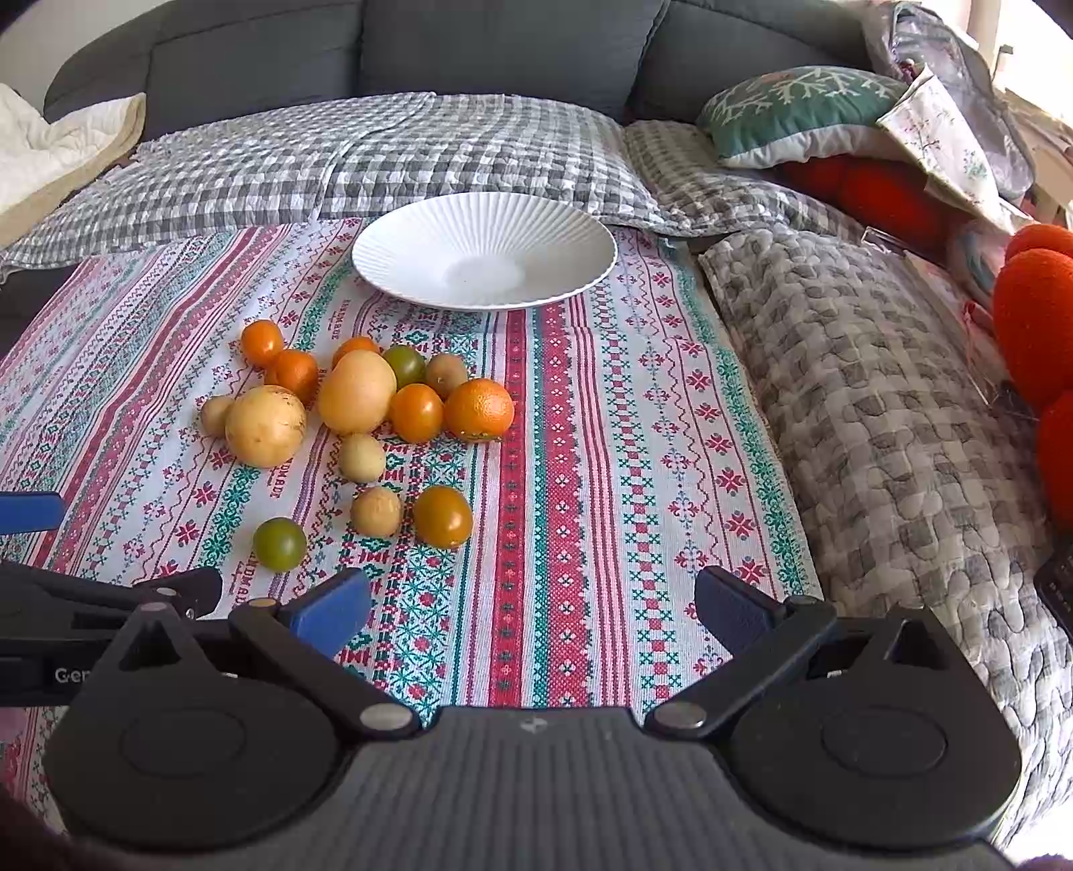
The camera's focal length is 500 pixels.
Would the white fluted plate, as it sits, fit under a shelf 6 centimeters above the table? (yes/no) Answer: yes
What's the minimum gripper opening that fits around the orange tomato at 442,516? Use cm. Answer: 3.0 centimeters
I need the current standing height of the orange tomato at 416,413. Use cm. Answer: 2.3 centimeters
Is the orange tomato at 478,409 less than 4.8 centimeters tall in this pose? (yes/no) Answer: yes
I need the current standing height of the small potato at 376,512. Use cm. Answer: 1.6 centimeters
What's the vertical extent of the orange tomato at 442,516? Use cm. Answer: 1.6 centimeters
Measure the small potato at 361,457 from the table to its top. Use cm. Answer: 1.6 centimeters
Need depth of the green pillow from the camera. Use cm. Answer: 41.1 centimeters
